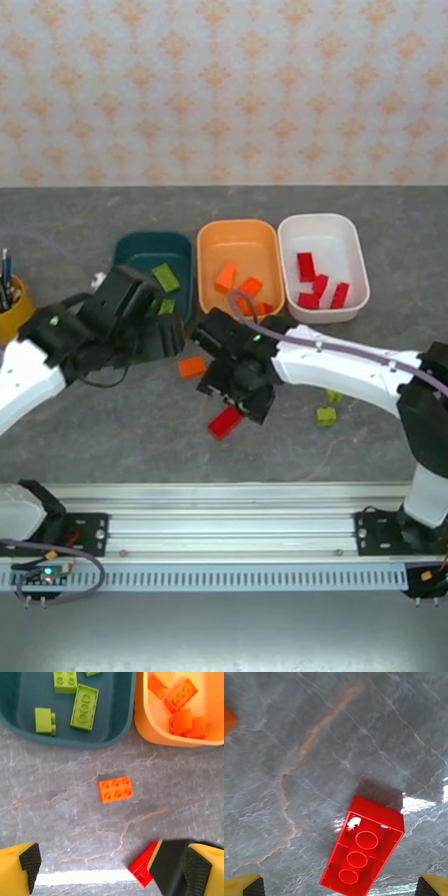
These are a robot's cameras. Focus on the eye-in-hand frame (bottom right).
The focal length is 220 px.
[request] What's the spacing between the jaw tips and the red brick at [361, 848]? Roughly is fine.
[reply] Roughly 4 centimeters
